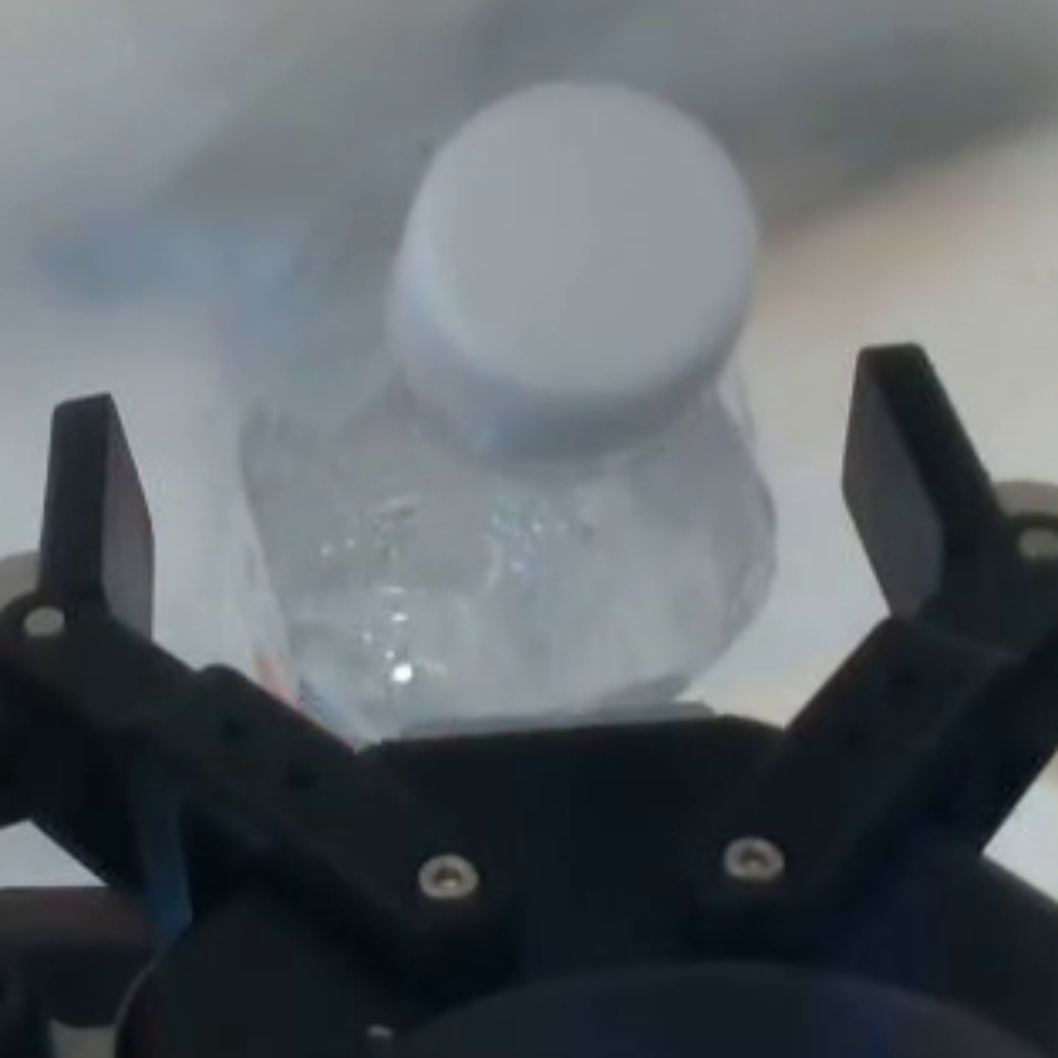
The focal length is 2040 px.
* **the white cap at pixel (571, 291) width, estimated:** 1.2 inches
